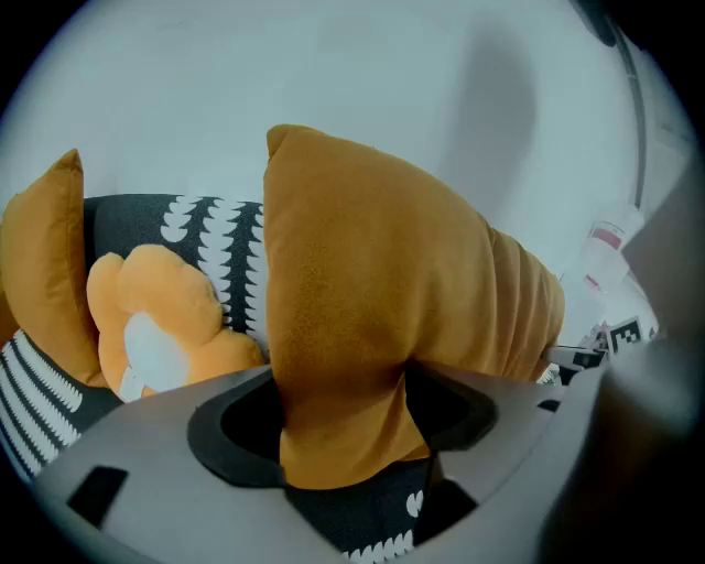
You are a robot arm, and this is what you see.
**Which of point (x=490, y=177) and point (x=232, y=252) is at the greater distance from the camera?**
point (x=490, y=177)

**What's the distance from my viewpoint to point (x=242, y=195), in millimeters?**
185 mm

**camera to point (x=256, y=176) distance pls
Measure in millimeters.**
176 mm

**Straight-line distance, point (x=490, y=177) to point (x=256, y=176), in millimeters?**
370 mm

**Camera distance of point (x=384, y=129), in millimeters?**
166 mm

